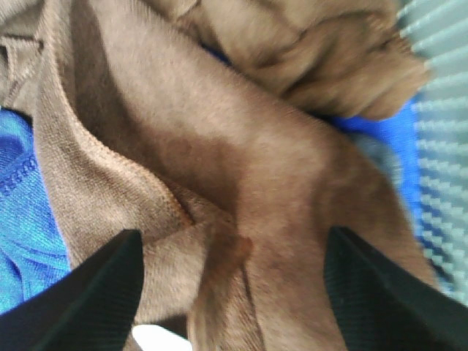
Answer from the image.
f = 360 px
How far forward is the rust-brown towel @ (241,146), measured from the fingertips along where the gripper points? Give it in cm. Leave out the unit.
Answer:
6.3
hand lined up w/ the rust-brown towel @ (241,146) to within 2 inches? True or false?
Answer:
true
